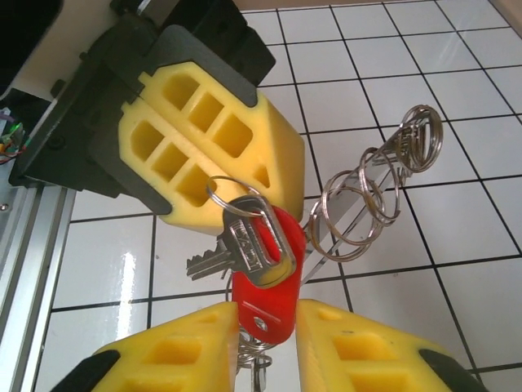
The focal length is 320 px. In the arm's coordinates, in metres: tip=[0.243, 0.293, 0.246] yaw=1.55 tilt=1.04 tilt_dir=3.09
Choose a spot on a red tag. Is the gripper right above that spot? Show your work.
Red tag: pixel (267, 307)
Spot straight below the gripper: (267, 319)
Error right in the picture ≈ 0.000 m
Error up in the picture ≈ 0.003 m
Picture right, in the arm's axes = (cos(yaw), sin(yaw)) = (cos(1.55), sin(1.55)) = (0.021, 1.000)
Picture up, in the arm's axes = (-sin(yaw), cos(yaw)) = (-1.000, 0.021)
Move = error right · picture right + error up · picture up = 0.000 · (0.021, 1.000) + 0.003 · (-1.000, 0.021) = (-0.003, 0.000) m
New position = tip + move = (0.243, 0.293) + (-0.003, 0.000) = (0.240, 0.293) m
Length of the move = √((-0.003)² + 0.000²) = 0.003 m
Lined up (within 0.02 m)? 0.003 < 0.02, so yes
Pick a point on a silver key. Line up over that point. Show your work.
Silver key: pixel (245, 241)
Spot straight below the gripper: (267, 319)
Error right in the picture ≈ -0.006 m
Error up in the picture ≈ 0.018 m
Picture right, in the arm's axes = (cos(yaw), sin(yaw)) = (cos(1.55), sin(1.55)) = (0.021, 1.000)
Picture up, in the arm's axes = (-sin(yaw), cos(yaw)) = (-1.000, 0.021)
Move = error right · picture right + error up · picture up = -0.006 · (0.021, 1.000) + 0.018 · (-1.000, 0.021) = (-0.018, -0.006) m
New position = tip + move = (0.243, 0.293) + (-0.018, -0.006) = (0.225, 0.287) m
Length of the move = √((-0.018)² + (-0.006)²) = 0.019 m
Already lined up (within 0.02 m)? 0.019 < 0.02, so yes
